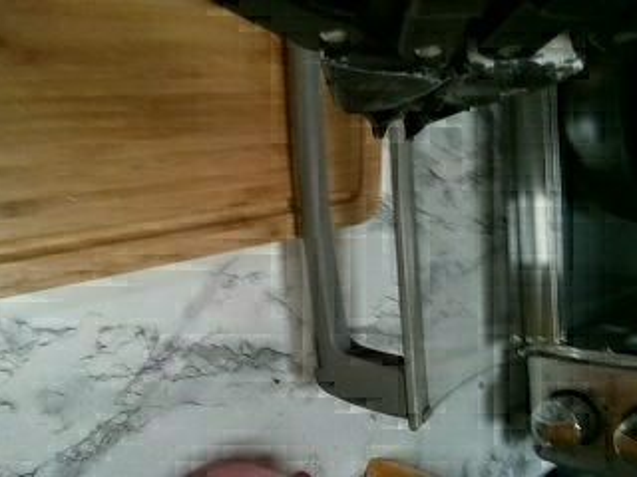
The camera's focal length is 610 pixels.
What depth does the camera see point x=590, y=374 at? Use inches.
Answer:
16.2 inches
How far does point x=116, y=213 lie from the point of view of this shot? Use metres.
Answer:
0.284 metres
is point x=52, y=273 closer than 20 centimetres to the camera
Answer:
no
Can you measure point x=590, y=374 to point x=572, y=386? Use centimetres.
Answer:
1.5 centimetres
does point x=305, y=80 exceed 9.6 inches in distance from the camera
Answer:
yes
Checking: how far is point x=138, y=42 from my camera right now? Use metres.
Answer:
0.288 metres
